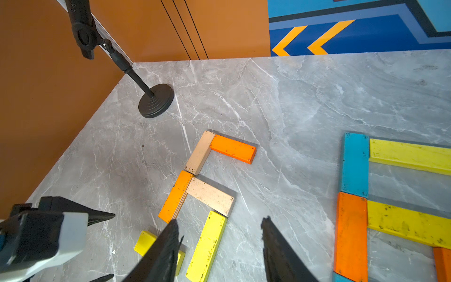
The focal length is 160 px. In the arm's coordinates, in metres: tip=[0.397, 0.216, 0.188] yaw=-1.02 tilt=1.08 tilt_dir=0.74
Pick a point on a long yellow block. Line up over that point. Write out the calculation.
Long yellow block: at (201, 263)
Where the gripper would land: (259, 241)
Gap right in the picture ≈ -0.084 m
Gap up in the picture ≈ -0.027 m
Picture right, in the arm's axes = (cos(yaw), sin(yaw)) = (cos(-1.02), sin(-1.02)) = (0.523, -0.852)
Picture up, in the arm's axes = (-sin(yaw), cos(yaw)) = (0.852, 0.523)
Move = gap right × picture right + gap up × picture up = -0.084 × (0.523, -0.852) + (-0.027) × (0.852, 0.523) = (-0.067, 0.057) m
Goal = tip + move = (0.397, 0.216) + (-0.067, 0.057) = (0.330, 0.273) m
Length of the move = √((-0.067)² + 0.057²) = 0.088 m
Lined up already (within 0.02 m)? 0.088 ≥ 0.02, so no
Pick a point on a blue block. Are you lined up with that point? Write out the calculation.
Blue block: at (356, 142)
Where the gripper would land: (259, 241)
Gap right in the picture ≈ 0.161 m
Gap up in the picture ≈ 0.117 m
Picture right, in the arm's axes = (cos(yaw), sin(yaw)) = (cos(-1.02), sin(-1.02)) = (0.523, -0.852)
Picture up, in the arm's axes = (-sin(yaw), cos(yaw)) = (0.852, 0.523)
Move = gap right × picture right + gap up × picture up = 0.161 × (0.523, -0.852) + 0.117 × (0.852, 0.523) = (0.184, -0.076) m
Goal = tip + move = (0.397, 0.216) + (0.184, -0.076) = (0.581, 0.140) m
Length of the move = √(0.184² + (-0.076)²) = 0.199 m
Lined up (within 0.02 m)? 0.199 ≥ 0.02, so no
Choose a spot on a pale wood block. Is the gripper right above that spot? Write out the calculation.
Pale wood block: at (199, 155)
Where the gripper would land: (259, 241)
Gap right in the picture ≈ -0.100 m
Gap up in the picture ≈ 0.138 m
Picture right, in the arm's axes = (cos(yaw), sin(yaw)) = (cos(-1.02), sin(-1.02)) = (0.523, -0.852)
Picture up, in the arm's axes = (-sin(yaw), cos(yaw)) = (0.852, 0.523)
Move = gap right × picture right + gap up × picture up = -0.100 × (0.523, -0.852) + 0.138 × (0.852, 0.523) = (0.065, 0.157) m
Goal = tip + move = (0.397, 0.216) + (0.065, 0.157) = (0.462, 0.373) m
Length of the move = √(0.065² + 0.157²) = 0.170 m
Lined up (within 0.02 m)? 0.170 ≥ 0.02, so no
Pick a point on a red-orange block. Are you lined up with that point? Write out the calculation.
Red-orange block: at (351, 249)
Where the gripper would land: (259, 241)
Gap right in the picture ≈ 0.109 m
Gap up in the picture ≈ -0.008 m
Picture right, in the arm's axes = (cos(yaw), sin(yaw)) = (cos(-1.02), sin(-1.02)) = (0.523, -0.852)
Picture up, in the arm's axes = (-sin(yaw), cos(yaw)) = (0.852, 0.523)
Move = gap right × picture right + gap up × picture up = 0.109 × (0.523, -0.852) + (-0.008) × (0.852, 0.523) = (0.050, -0.097) m
Goal = tip + move = (0.397, 0.216) + (0.050, -0.097) = (0.447, 0.119) m
Length of the move = √(0.050² + (-0.097)²) = 0.109 m
Lined up (within 0.02 m)? 0.109 ≥ 0.02, so no
